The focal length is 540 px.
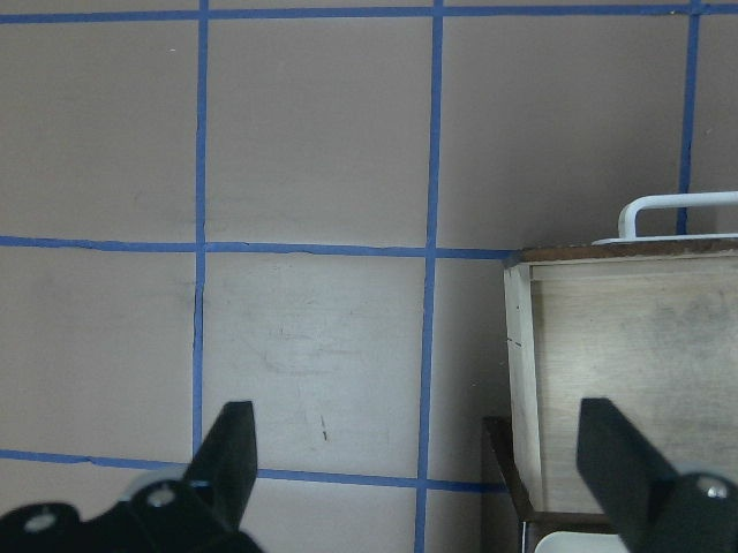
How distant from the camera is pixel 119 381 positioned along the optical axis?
574 millimetres

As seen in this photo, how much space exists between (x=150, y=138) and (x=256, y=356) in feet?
0.827

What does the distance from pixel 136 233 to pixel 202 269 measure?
8.0 centimetres

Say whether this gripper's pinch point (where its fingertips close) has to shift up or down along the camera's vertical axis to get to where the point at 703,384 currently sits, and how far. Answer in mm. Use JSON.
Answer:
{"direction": "down", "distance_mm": 43}

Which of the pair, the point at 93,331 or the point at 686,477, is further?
the point at 93,331

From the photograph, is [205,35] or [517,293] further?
[205,35]

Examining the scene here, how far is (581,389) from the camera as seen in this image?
1.342ft

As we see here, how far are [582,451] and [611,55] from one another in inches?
19.10

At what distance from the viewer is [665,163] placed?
1.691 feet

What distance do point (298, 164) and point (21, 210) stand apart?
306mm

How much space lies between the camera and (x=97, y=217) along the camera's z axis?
569 millimetres

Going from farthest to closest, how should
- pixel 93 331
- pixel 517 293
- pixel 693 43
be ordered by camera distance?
pixel 93 331
pixel 693 43
pixel 517 293

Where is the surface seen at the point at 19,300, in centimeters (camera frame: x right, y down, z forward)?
(-38.9, 2.7, 58.1)

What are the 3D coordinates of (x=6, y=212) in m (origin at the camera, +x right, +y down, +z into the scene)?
(-0.400, -0.067, 0.577)

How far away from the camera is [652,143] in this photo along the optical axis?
51.6 cm

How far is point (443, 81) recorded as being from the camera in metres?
0.531

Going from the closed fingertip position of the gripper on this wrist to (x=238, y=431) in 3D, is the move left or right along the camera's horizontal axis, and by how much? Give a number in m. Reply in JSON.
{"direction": "left", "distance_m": 0.045}

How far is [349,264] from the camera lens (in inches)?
21.52

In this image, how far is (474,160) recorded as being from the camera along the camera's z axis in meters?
0.531

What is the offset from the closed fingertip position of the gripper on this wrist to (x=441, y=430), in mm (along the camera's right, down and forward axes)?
(52, 119, 385)

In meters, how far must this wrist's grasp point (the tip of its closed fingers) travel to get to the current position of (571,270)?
0.283

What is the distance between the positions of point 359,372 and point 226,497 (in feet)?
1.428

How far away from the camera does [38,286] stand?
0.578m

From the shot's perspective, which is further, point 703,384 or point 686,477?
point 703,384

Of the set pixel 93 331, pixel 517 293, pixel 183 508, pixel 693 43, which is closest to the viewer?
pixel 183 508

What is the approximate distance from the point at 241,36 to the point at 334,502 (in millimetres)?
488

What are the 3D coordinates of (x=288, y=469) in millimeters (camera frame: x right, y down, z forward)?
(-93, 203, 560)
